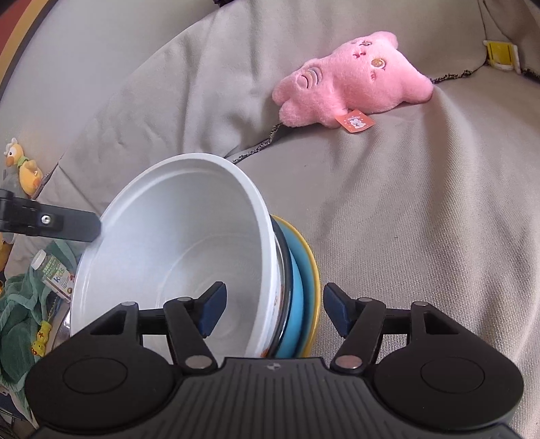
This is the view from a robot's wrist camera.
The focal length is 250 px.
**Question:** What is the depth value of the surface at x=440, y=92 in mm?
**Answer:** about 259 mm

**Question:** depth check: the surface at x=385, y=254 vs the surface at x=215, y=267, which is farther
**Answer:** the surface at x=385, y=254

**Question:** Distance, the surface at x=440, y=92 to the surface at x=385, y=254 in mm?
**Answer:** about 262 mm

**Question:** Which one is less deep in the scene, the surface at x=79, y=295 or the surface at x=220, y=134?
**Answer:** the surface at x=79, y=295

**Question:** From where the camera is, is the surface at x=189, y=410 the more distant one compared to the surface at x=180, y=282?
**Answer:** no

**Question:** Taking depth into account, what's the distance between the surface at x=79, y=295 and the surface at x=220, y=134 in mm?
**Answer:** about 388 mm

